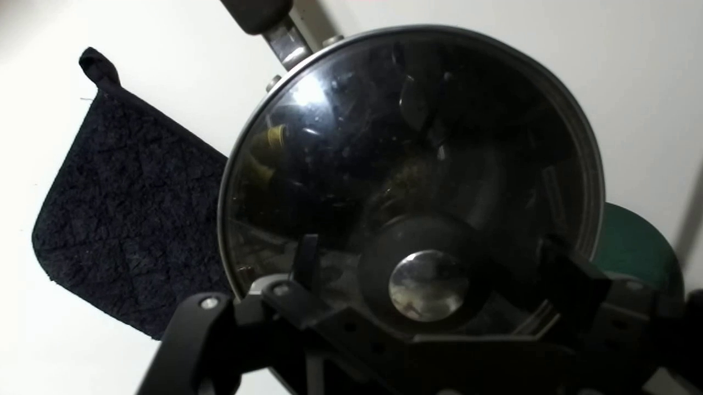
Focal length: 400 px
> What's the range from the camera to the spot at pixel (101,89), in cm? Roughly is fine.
The spot at pixel (101,89) sits about 28 cm away.
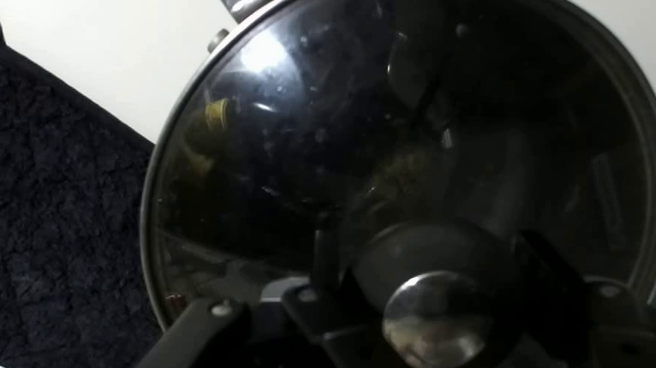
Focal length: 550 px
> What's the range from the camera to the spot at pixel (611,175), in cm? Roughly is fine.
The spot at pixel (611,175) sits about 18 cm away.
